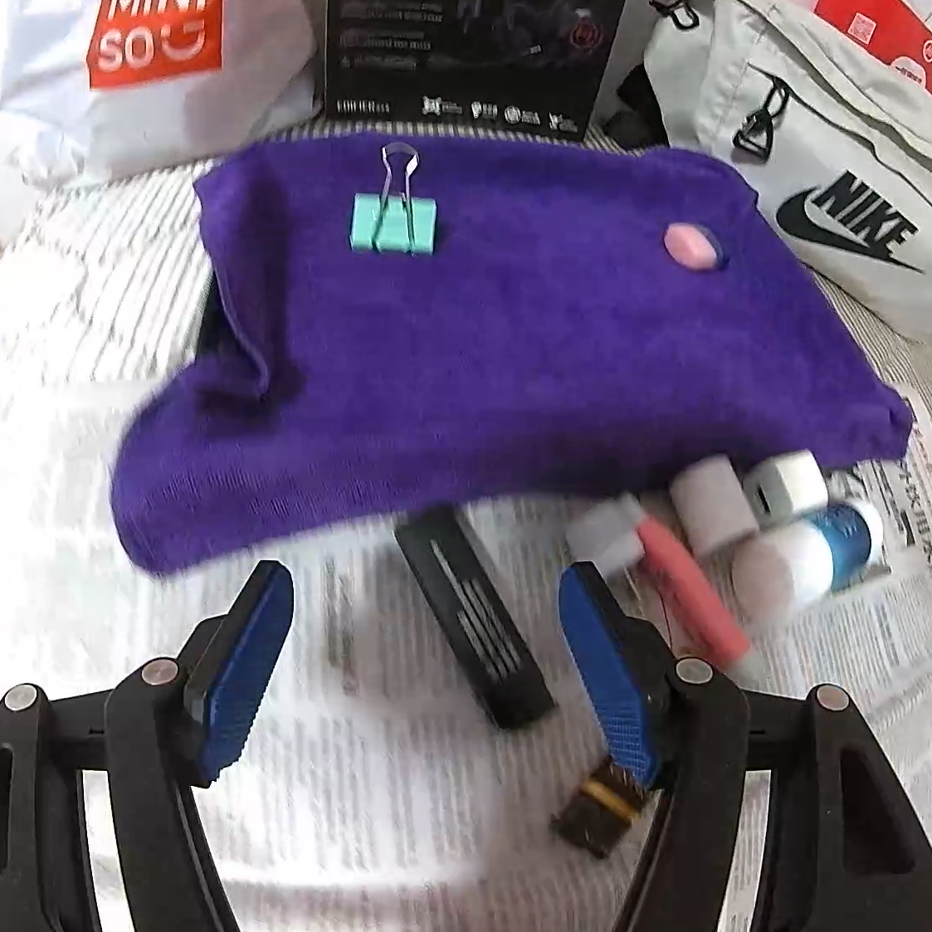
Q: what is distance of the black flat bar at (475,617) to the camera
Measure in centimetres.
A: About 15.2 cm
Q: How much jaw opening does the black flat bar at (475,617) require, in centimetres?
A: About 2.2 cm
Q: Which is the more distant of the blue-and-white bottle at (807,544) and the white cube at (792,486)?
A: The white cube
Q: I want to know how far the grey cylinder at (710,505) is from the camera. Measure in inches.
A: About 6.6 in
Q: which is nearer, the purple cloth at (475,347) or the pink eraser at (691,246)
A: The purple cloth
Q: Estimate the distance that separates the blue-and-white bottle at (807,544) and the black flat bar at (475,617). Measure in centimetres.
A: About 12.7 cm
